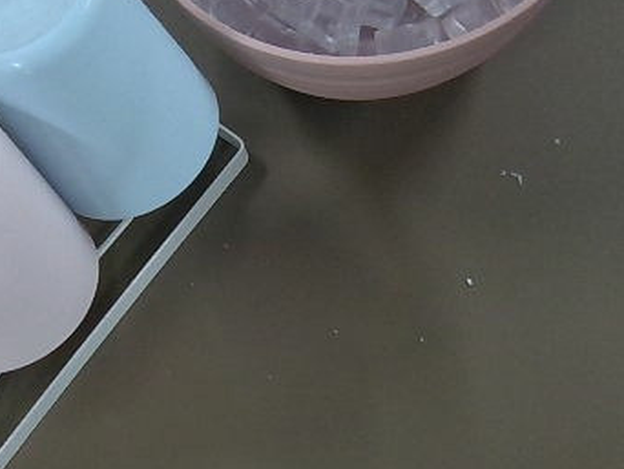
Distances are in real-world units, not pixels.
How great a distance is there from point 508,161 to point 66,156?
0.708 ft

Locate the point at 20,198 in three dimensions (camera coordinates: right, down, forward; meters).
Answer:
(-0.096, -0.012, 0.278)

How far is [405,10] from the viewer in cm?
39.4

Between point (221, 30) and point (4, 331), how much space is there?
143mm

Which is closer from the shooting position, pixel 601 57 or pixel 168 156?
pixel 168 156

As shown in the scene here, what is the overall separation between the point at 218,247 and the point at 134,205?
0.317ft

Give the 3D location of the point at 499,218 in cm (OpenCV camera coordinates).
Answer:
(8.8, -0.7, 40.8)

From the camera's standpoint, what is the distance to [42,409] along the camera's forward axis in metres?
0.392

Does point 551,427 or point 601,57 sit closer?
point 551,427

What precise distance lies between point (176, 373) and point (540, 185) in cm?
19.5

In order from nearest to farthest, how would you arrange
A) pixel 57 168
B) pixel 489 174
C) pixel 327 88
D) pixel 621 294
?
1. pixel 57 168
2. pixel 327 88
3. pixel 621 294
4. pixel 489 174

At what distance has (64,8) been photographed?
0.271 metres

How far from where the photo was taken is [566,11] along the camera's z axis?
44.2 cm

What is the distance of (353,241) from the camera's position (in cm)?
41.1

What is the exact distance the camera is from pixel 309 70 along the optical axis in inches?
13.54

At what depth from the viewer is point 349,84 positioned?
0.358 meters

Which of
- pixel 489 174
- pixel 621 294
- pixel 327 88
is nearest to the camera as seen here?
pixel 327 88

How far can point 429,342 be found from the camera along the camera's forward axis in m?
0.391

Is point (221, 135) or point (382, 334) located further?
point (221, 135)

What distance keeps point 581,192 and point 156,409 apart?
0.738 feet

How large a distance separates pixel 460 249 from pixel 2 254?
0.215m

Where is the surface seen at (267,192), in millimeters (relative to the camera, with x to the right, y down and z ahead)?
(-22, -21, 424)

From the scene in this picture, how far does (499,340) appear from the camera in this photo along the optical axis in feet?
1.273
